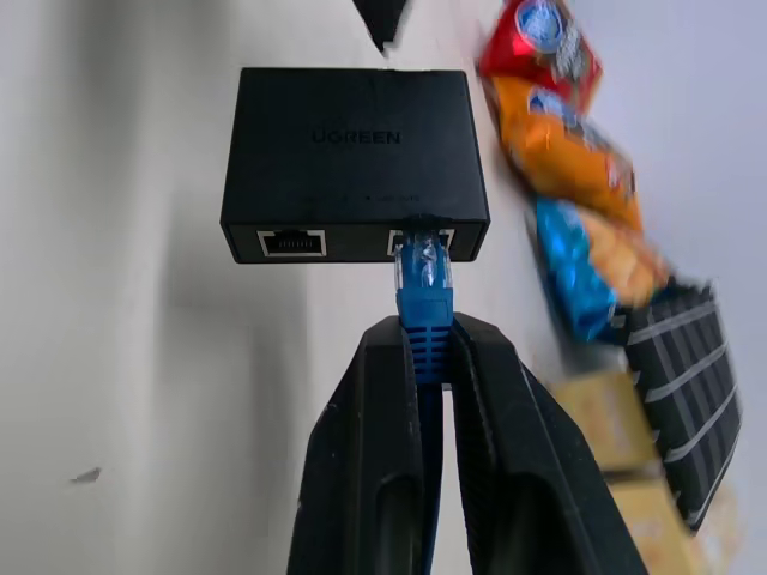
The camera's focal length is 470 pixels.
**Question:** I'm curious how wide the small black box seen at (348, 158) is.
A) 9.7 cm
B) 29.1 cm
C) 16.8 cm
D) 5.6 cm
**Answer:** D) 5.6 cm

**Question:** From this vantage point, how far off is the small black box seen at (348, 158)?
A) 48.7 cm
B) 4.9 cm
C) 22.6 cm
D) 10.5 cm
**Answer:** D) 10.5 cm

